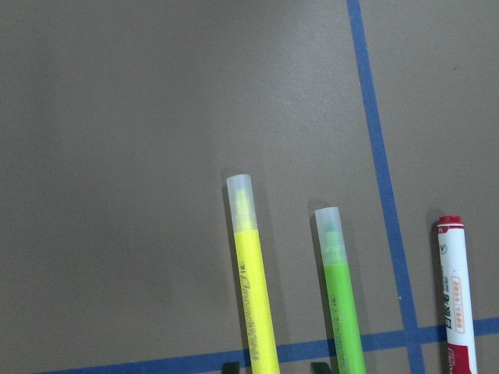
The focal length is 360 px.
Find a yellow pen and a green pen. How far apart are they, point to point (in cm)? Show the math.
Yellow pen: at (259, 327), depth: about 20.9 cm
Green pen: at (348, 354), depth: about 21.3 cm
Gap in the image plane: about 5.6 cm
Depth gap = 21.3 - 20.9 = 0.4 cm
Straight-line distance = sqrt(gap in the image plane^2 + depth gap^2) = sqrt(5.6^2 + 0.4^2) = 5.6 cm
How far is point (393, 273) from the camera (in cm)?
23.7
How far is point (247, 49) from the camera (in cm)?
25.7
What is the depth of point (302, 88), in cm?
25.6
